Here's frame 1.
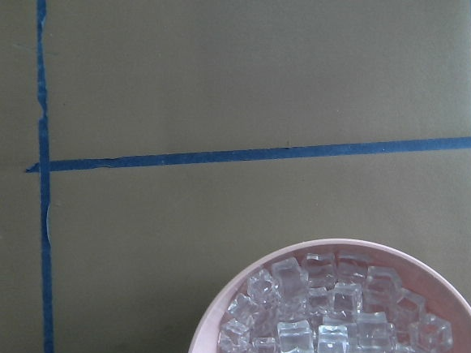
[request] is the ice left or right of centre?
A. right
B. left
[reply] A. right
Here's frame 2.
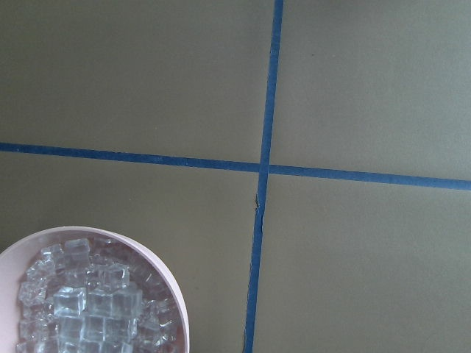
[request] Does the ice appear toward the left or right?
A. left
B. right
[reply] A. left
